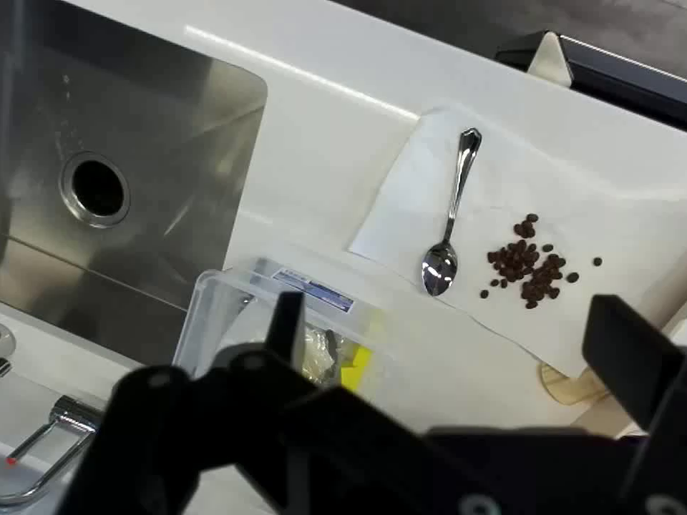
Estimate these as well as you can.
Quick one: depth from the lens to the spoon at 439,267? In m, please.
Looks like 0.542 m.
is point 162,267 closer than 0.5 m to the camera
no
